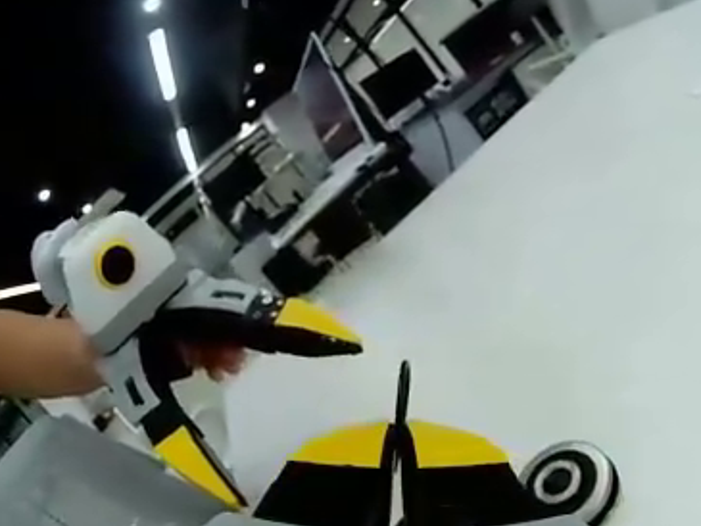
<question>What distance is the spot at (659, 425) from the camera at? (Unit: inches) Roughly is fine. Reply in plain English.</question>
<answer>The range from the camera to the spot at (659, 425) is 5 in.</answer>
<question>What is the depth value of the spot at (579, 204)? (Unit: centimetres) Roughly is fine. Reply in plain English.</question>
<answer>The camera sees the spot at (579, 204) at a depth of 32 cm.</answer>
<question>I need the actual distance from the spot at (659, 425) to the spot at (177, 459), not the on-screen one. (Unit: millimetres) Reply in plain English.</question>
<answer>The distance separating the spot at (659, 425) and the spot at (177, 459) is roughly 210 mm.</answer>
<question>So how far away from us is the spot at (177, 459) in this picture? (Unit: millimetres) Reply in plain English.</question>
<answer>From where the picture was taken, the spot at (177, 459) is about 156 mm away.</answer>
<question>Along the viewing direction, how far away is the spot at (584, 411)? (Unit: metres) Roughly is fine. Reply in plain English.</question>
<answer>The estimated depth of the spot at (584, 411) from the camera is 0.17 m.</answer>
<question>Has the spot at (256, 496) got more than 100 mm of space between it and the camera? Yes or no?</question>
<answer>yes</answer>
